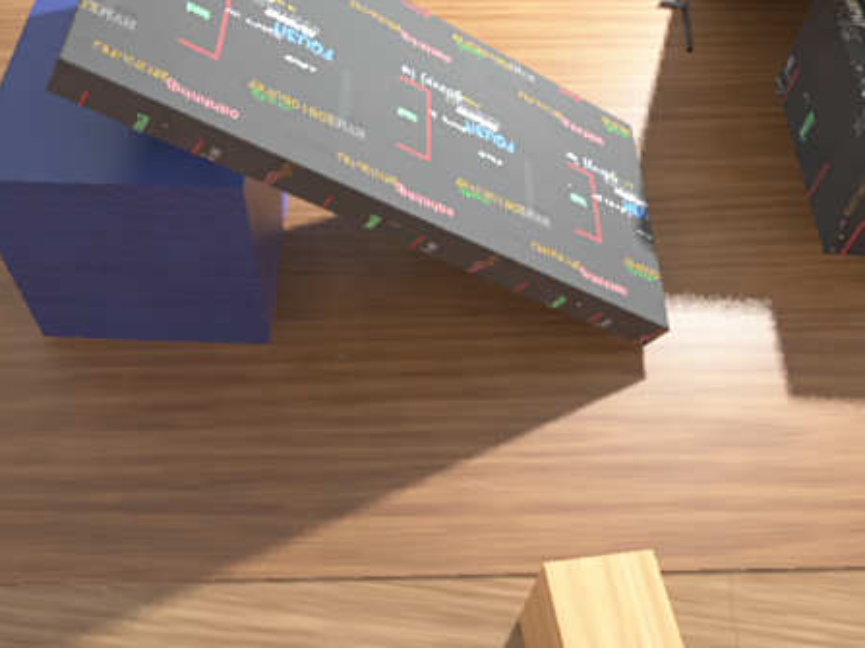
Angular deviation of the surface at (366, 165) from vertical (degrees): 59
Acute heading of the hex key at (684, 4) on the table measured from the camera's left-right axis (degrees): 84
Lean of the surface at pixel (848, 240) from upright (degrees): 0
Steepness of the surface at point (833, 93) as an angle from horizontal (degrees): 90
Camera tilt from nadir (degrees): 35
